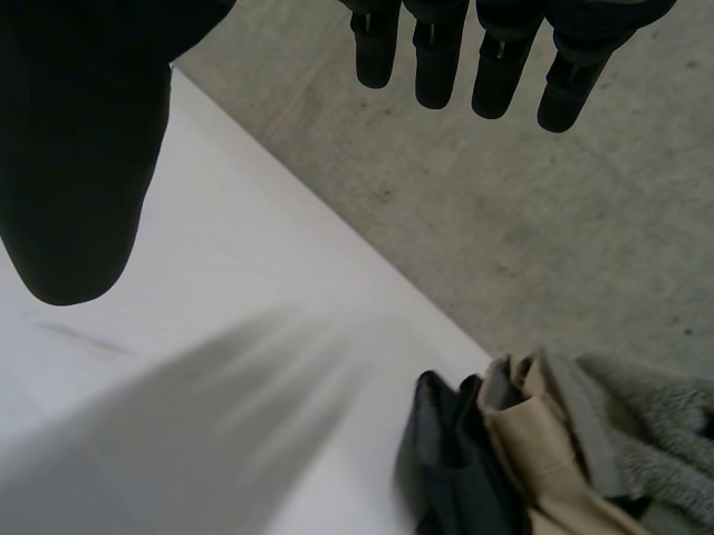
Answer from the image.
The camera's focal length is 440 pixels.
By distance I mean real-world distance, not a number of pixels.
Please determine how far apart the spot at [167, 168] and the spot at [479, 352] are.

About 47.5 cm.

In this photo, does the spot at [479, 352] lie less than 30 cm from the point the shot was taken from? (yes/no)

No.

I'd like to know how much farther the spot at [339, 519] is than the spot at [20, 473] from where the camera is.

About 7.4 cm.

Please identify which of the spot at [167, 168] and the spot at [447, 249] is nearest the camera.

The spot at [167, 168].

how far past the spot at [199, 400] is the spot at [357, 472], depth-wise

About 3.7 cm.

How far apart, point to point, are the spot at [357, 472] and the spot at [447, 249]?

About 44.3 cm.

